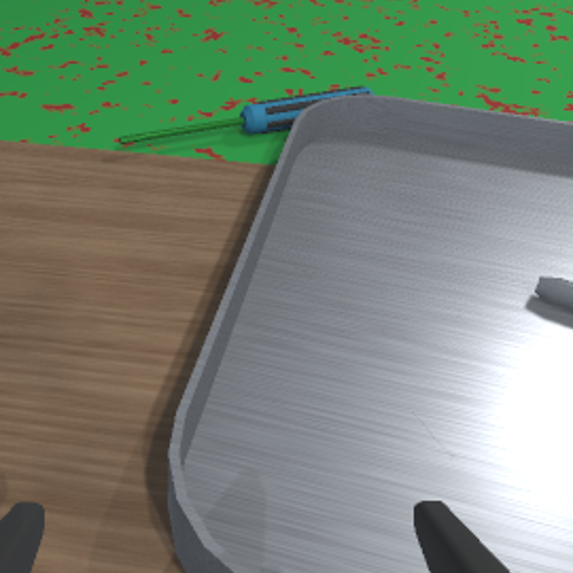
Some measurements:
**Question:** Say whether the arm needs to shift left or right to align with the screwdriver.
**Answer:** right

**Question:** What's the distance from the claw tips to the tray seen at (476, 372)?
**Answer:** roughly 5.5 inches

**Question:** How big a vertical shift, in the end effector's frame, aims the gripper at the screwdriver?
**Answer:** up by 2.6 inches

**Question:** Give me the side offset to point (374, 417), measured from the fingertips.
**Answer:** right by 1.8 inches

